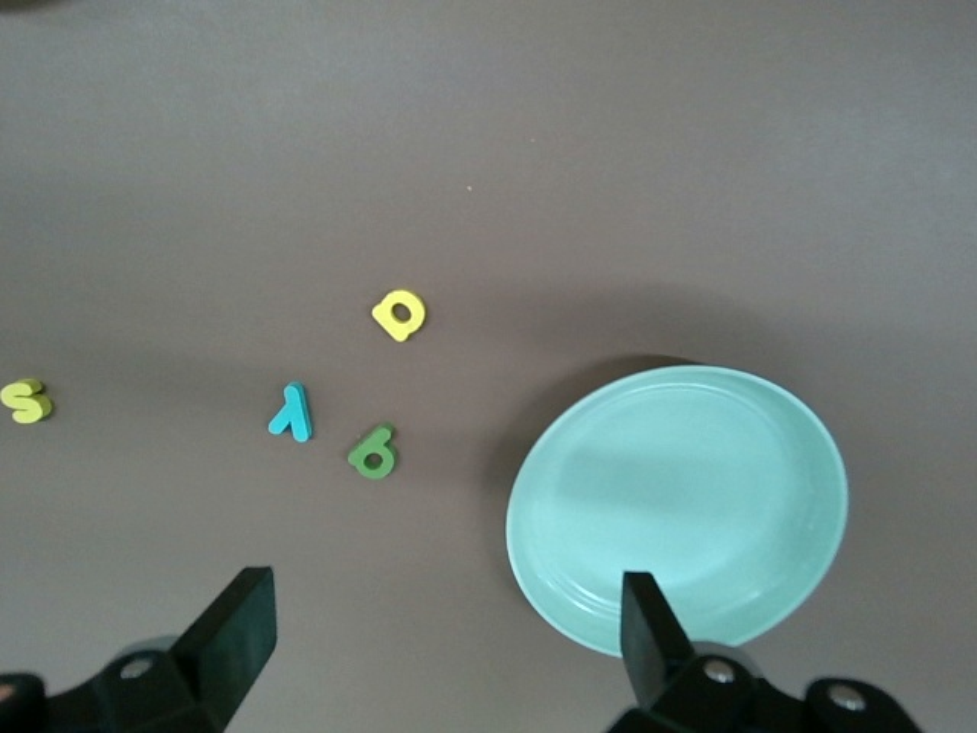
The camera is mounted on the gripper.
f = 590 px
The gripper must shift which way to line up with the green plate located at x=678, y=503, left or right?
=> Pretty sure it's right.
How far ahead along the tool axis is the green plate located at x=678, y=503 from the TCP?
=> 19.4 centimeters or so.
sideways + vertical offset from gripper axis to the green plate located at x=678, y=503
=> Shift 12.7 centimeters right and 4.6 centimeters down.
